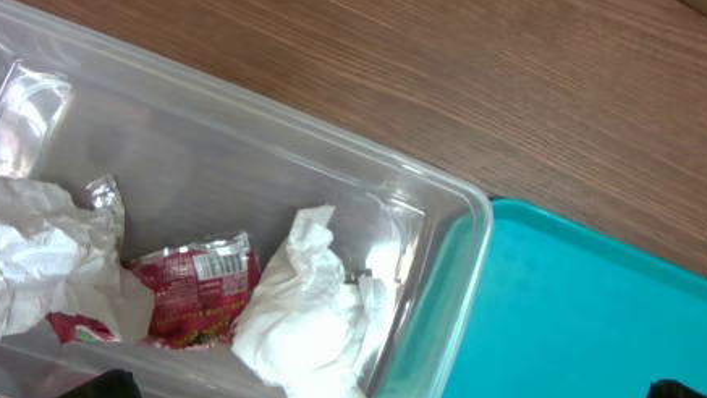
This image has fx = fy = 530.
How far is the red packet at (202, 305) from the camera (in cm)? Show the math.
Physical size ≈ 6.4 cm
Edges: (190, 245), (210, 343)
Size in the image = √((210 - 190)² + (343 - 245)²) = 100 px
Distance from the camera = focal length · physical size / size in the image = 530 · 6.4 / 100 = 33.9 cm
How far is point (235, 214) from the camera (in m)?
0.352
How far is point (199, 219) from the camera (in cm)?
34.8
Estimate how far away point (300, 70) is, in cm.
36.6
